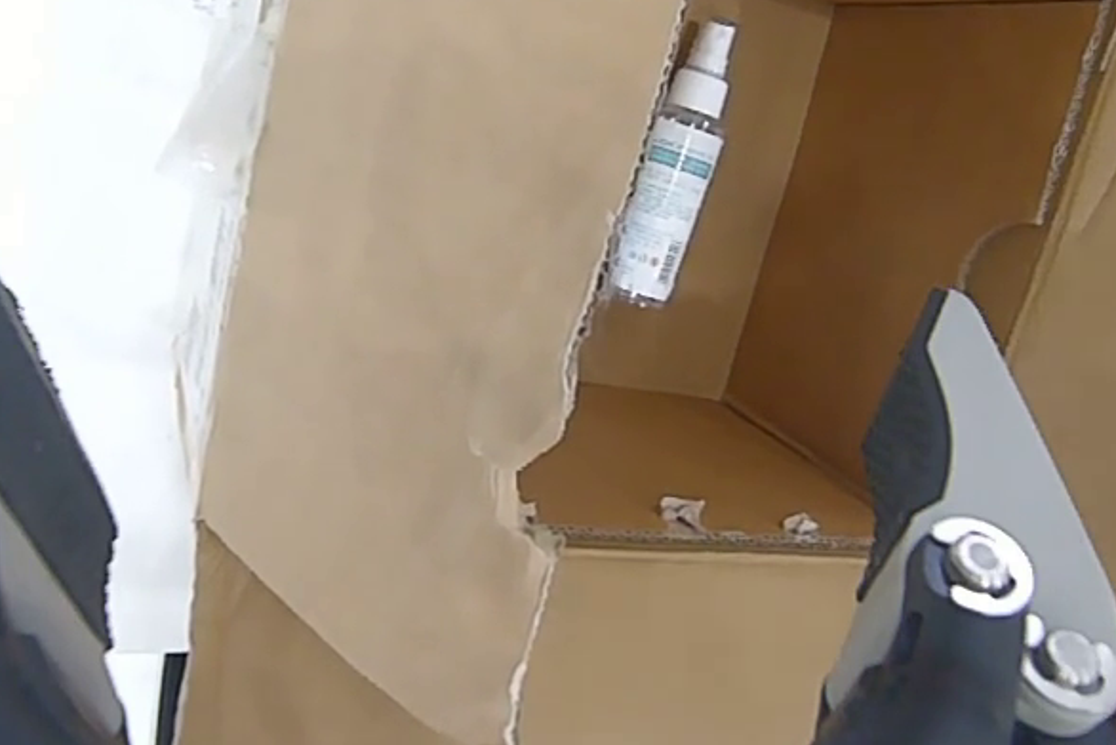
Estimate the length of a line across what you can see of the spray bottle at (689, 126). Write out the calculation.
Real size ≈ 14.0 cm
Endpoints: (633, 303), (723, 22)
Size in the image = √((723 − 633)² + (303 − 22)²) = 295 px
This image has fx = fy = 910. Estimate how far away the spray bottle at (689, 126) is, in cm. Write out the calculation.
Distance = focal length × real size ÷ size in the image = 910 × 14.0 ÷ 295 = 43.2 cm
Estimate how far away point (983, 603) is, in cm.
8.1
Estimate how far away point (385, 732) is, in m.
0.260
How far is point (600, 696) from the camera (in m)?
0.289
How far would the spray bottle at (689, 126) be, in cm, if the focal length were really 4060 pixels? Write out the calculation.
Distance = focal length × real size ÷ size in the image = 4060 × 14.0 ÷ 295 = 192.7 cm
